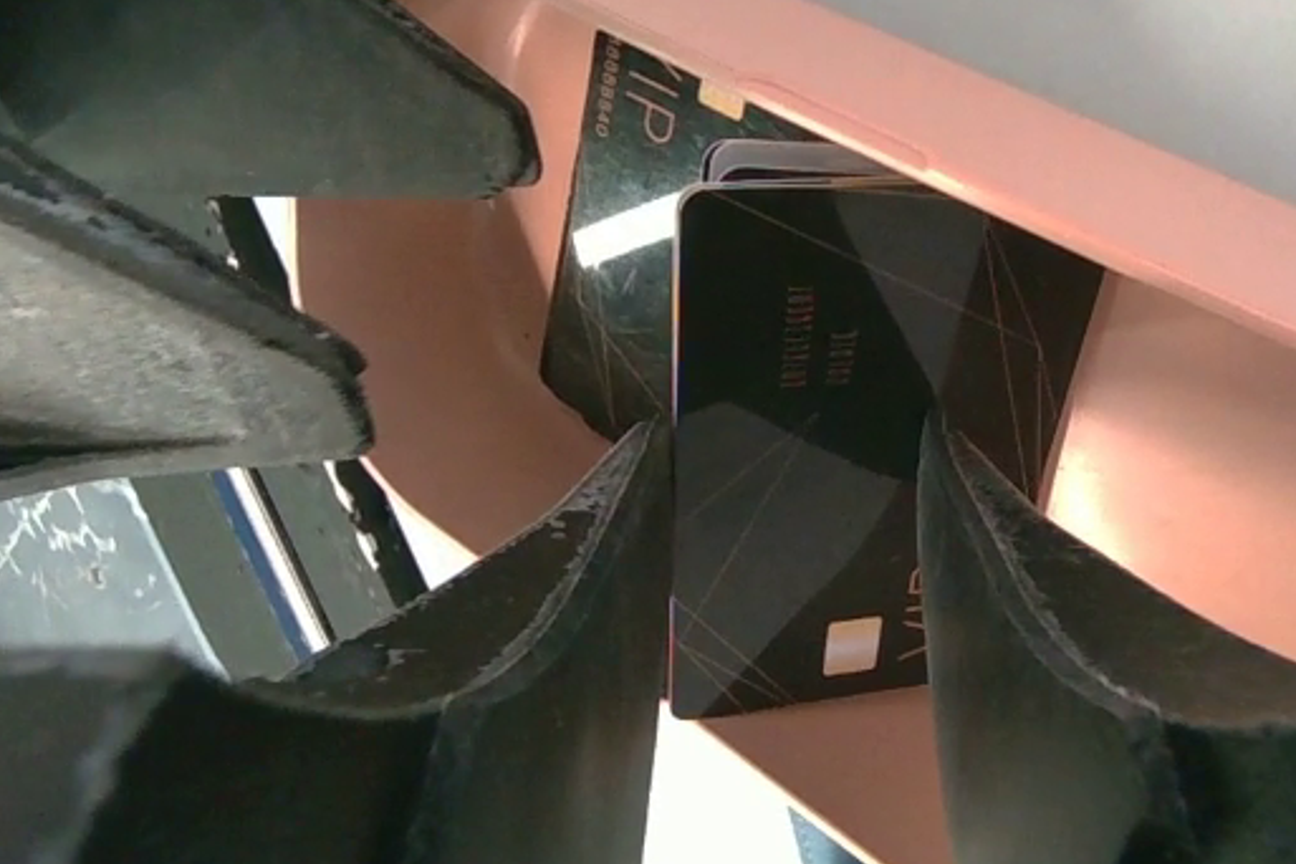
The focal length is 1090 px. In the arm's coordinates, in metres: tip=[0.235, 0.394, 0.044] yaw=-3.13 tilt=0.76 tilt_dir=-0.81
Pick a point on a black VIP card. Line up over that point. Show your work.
Black VIP card: at (870, 306)
Going straight down, the gripper lands at: (798, 444)
Error right in the picture ≈ 0.009 m
Error up in the picture ≈ 0.022 m
Picture right, in the arm's axes = (cos(yaw), sin(yaw)) = (cos(-3.13), sin(-3.13)) = (-1.000, -0.012)
Picture up, in the arm's axes = (-sin(yaw), cos(yaw)) = (0.012, -1.000)
Move = error right · picture right + error up · picture up = 0.009 · (-1.000, -0.012) + 0.022 · (0.012, -1.000) = (-0.009, -0.022) m
New position = tip + move = (0.235, 0.394) + (-0.009, -0.022) = (0.226, 0.372) m
Distance to move = √((-0.009)² + (-0.022)²) = 0.024 m
Lined up before moving (within 0.02 m)? 0.024 ≥ 0.02, so no
